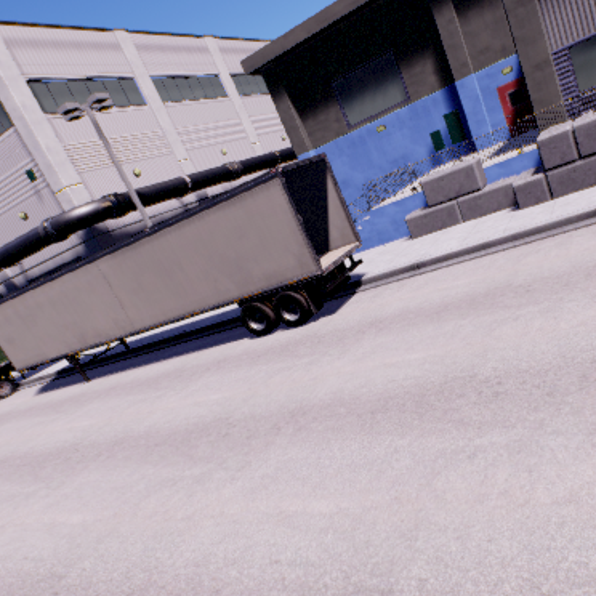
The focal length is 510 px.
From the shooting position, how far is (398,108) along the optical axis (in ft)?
90.9

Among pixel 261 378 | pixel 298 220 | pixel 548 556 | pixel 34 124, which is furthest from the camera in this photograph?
pixel 34 124

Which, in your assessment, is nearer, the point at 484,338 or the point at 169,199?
the point at 484,338

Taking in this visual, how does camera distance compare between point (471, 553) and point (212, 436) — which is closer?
point (471, 553)

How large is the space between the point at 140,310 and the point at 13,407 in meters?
9.29

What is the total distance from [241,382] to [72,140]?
20.9 m

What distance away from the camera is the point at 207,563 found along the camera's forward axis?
5.87m

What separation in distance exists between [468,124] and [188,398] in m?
20.6

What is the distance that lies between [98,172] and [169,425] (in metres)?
20.7

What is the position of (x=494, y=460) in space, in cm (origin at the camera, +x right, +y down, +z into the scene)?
(212, 175, 516)

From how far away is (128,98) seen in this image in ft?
104

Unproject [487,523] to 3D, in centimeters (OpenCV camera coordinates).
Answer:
(175, 208, 438)

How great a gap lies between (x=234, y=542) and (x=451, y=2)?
2599 cm

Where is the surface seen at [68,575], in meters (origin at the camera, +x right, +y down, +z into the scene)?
(-3.01, 3.74, 7.10)

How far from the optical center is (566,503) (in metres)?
4.14

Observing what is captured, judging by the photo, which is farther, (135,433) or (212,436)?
(135,433)

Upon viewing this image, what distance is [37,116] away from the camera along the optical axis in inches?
1043

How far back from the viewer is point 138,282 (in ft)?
55.3

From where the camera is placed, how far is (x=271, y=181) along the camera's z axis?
13135mm

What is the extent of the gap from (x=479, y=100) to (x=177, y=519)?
24468 mm

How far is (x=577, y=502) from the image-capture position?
13.4ft

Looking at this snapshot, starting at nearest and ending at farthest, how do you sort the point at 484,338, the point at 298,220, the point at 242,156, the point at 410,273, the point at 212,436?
the point at 484,338 < the point at 212,436 < the point at 298,220 < the point at 410,273 < the point at 242,156

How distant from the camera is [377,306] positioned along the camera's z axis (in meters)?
13.0
